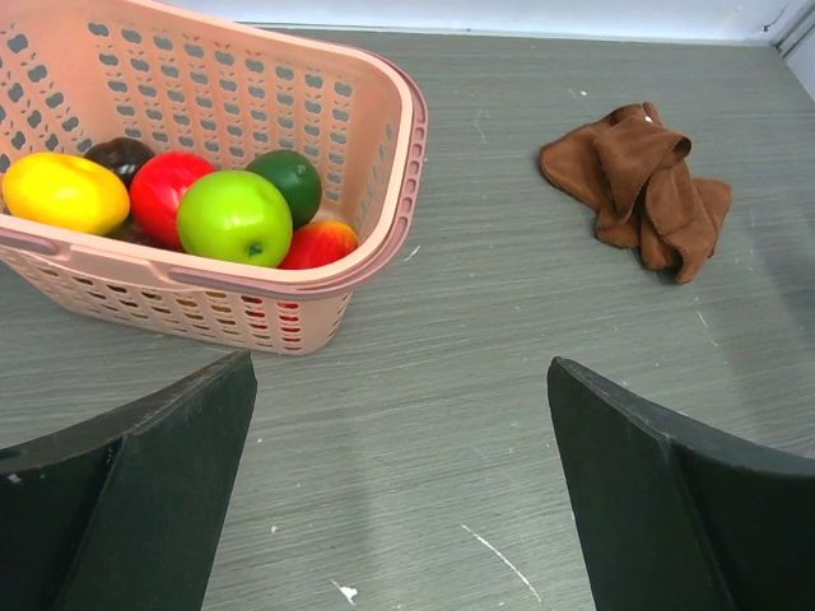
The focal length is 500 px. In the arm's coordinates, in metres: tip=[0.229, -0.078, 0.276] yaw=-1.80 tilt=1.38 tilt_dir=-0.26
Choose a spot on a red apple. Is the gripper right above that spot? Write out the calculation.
Red apple: pixel (162, 181)
Where the gripper would land: (339, 491)
Offset right in the image ≈ -0.154 m
Offset up in the image ≈ 0.204 m
Image right, in the arm's axes = (cos(yaw), sin(yaw)) = (cos(-1.80), sin(-1.80)) = (-0.227, -0.974)
Image up, in the arm's axes = (-sin(yaw), cos(yaw)) = (0.974, -0.227)
Move = offset right × image right + offset up × image up = -0.154 × (-0.227, -0.974) + 0.204 × (0.974, -0.227) = (0.234, 0.104) m
New position = tip + move = (0.229, -0.078) + (0.234, 0.104) = (0.463, 0.026) m
Length of the move = √(0.234² + 0.104²) = 0.256 m
Lined up (within 0.02 m)? 0.256 ≥ 0.02, so no
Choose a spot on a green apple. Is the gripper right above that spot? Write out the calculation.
Green apple: pixel (233, 213)
Where the gripper would land: (339, 491)
Offset right in the image ≈ -0.089 m
Offset up in the image ≈ 0.155 m
Image right, in the arm's axes = (cos(yaw), sin(yaw)) = (cos(-1.80), sin(-1.80)) = (-0.227, -0.974)
Image up, in the arm's axes = (-sin(yaw), cos(yaw)) = (0.974, -0.227)
Move = offset right × image right + offset up × image up = -0.089 × (-0.227, -0.974) + 0.155 × (0.974, -0.227) = (0.171, 0.052) m
New position = tip + move = (0.229, -0.078) + (0.171, 0.052) = (0.400, -0.026) m
Length of the move = √(0.171² + 0.052²) = 0.179 m
Lined up (within 0.02 m)? 0.179 ≥ 0.02, so no
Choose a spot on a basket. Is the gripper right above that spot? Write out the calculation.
Basket: pixel (94, 70)
Where the gripper would land: (339, 491)
Offset right in the image ≈ -0.217 m
Offset up in the image ≈ 0.282 m
Image right, in the arm's axes = (cos(yaw), sin(yaw)) = (cos(-1.80), sin(-1.80)) = (-0.227, -0.974)
Image up, in the arm's axes = (-sin(yaw), cos(yaw)) = (0.974, -0.227)
Move = offset right × image right + offset up × image up = -0.217 × (-0.227, -0.974) + 0.282 × (0.974, -0.227) = (0.324, 0.147) m
New position = tip + move = (0.229, -0.078) + (0.324, 0.147) = (0.553, 0.069) m
Length of the move = √(0.324² + 0.147²) = 0.356 m
Lined up (within 0.02 m)? 0.356 ≥ 0.02, so no
